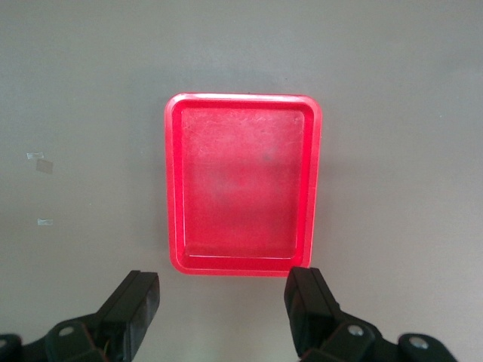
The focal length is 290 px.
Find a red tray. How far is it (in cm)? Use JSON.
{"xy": [242, 151], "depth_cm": 53.1}
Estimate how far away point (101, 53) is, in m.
0.50
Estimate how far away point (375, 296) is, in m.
0.59
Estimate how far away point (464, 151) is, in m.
0.53
